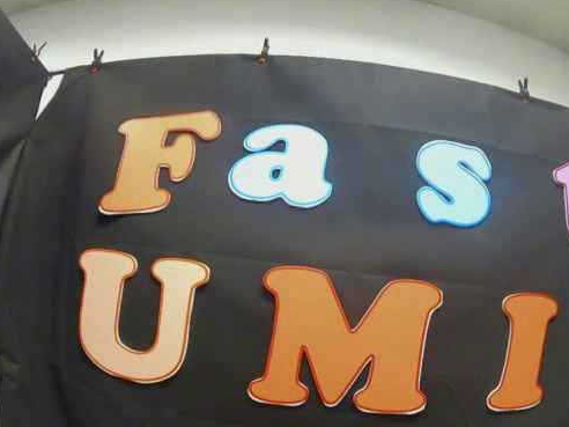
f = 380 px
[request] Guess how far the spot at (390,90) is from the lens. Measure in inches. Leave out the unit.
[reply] 30.3
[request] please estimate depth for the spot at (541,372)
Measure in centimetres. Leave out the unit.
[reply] 46.1
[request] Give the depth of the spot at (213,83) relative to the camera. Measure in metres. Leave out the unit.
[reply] 0.808
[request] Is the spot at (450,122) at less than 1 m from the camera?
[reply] Yes
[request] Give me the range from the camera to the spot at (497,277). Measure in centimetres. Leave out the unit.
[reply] 55.6
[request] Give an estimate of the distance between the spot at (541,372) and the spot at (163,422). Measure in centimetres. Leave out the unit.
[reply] 69.3
